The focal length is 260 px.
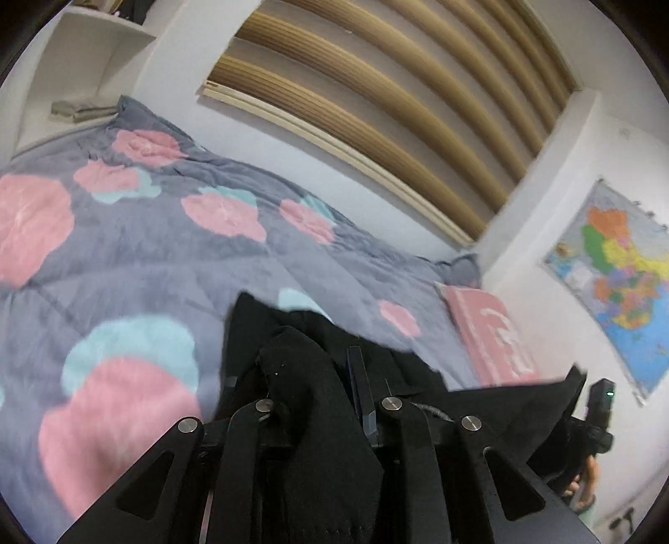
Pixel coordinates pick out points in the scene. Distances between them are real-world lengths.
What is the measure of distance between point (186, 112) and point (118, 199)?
0.541 m

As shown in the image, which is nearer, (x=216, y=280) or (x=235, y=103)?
(x=216, y=280)

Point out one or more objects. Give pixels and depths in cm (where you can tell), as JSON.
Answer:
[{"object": "wall map", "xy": [619, 271]}, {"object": "slatted wall panel", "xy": [376, 105], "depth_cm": 75.4}, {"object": "large black jacket", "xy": [501, 402]}, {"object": "grey quilt", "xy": [145, 251], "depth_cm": 36.1}]

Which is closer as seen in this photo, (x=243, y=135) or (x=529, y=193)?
(x=243, y=135)

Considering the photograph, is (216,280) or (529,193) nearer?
(216,280)

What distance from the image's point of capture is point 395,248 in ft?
3.550

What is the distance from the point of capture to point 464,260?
1.159 meters

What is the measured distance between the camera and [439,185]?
97.7cm

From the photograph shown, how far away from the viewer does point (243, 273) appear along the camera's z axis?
1.605 feet

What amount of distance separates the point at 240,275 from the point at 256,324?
14.5 centimetres

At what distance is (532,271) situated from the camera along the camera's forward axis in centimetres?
101.7

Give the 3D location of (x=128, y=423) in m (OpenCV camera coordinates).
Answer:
(-0.210, 0.144, 0.180)

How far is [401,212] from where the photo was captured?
3.510 ft

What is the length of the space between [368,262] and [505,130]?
92.5 centimetres

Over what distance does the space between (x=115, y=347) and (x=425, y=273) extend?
3.673 feet

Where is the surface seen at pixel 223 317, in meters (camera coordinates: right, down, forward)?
(-0.168, 0.050, 0.384)

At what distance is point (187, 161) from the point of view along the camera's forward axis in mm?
686

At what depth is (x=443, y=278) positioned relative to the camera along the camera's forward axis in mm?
1165
